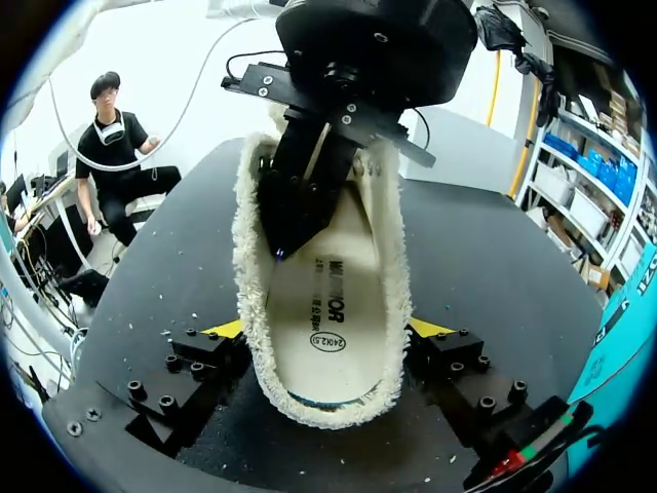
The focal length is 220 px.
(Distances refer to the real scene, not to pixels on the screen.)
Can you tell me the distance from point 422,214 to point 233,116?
1408mm

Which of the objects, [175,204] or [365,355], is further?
[175,204]

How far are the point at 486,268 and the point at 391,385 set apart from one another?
180 mm

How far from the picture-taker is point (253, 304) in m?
0.088

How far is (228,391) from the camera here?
6.8 centimetres

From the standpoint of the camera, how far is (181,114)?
103.1 centimetres

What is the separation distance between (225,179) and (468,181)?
0.456m

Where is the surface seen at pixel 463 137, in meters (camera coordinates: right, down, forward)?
(0.245, -0.196, 0.307)

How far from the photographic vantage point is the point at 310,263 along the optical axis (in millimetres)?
137

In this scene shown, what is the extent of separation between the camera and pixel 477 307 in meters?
0.146

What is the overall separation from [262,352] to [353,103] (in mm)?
125

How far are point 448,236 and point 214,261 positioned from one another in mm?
243

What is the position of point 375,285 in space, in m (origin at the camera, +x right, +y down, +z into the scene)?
(0.028, 0.026, 0.133)

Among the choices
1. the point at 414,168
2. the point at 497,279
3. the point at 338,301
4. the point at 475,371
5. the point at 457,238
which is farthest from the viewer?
the point at 414,168

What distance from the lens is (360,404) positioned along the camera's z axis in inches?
2.92

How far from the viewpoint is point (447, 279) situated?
0.559 feet

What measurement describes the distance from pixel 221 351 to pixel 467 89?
1.926 m

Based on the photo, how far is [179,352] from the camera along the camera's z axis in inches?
2.51

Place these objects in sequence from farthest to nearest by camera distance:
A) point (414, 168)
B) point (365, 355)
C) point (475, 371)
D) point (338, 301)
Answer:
point (414, 168) > point (338, 301) > point (365, 355) > point (475, 371)

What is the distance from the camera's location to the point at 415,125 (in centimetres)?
29.4

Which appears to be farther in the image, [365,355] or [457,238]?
[457,238]

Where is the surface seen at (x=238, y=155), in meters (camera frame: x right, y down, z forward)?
(-0.194, -0.188, 0.404)

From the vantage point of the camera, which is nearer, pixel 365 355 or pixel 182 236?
pixel 365 355
